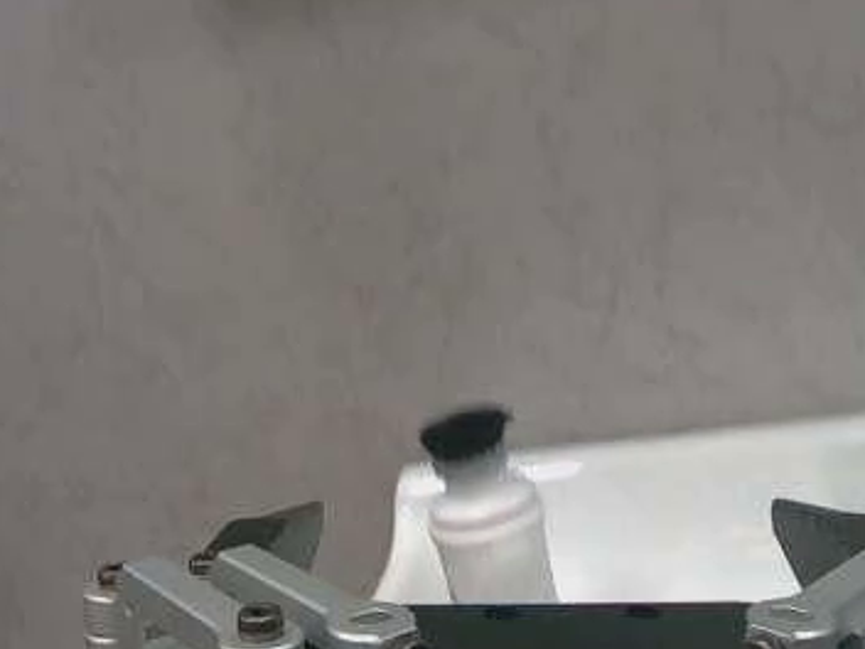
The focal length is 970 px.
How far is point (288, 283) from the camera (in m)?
0.496
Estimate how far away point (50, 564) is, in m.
0.556
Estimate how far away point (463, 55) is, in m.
0.457
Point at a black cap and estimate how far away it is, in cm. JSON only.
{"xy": [465, 431], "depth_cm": 31.7}
